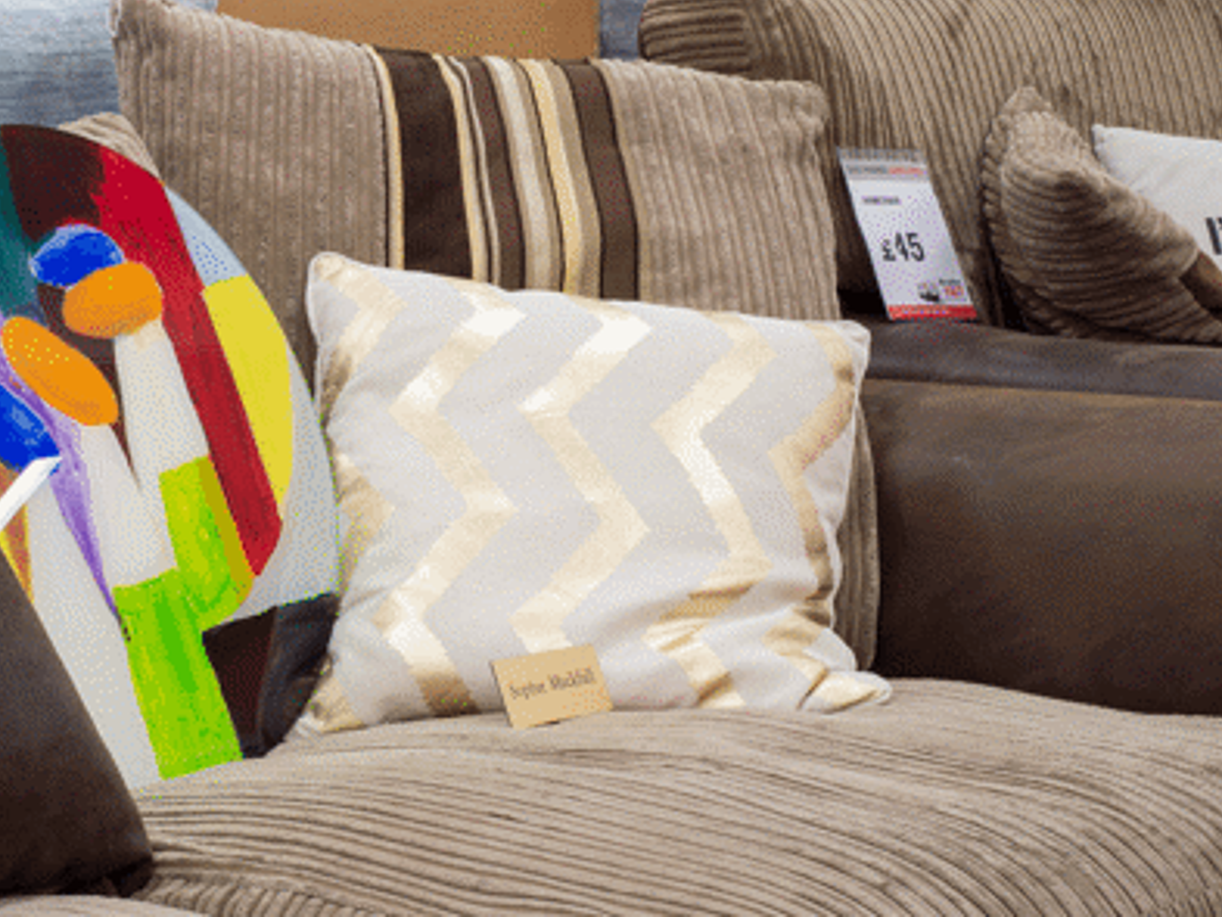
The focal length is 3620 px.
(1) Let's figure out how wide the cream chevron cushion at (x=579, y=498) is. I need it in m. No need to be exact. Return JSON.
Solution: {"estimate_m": 0.4}
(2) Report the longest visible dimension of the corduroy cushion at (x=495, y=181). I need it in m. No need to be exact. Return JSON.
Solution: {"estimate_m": 0.7}
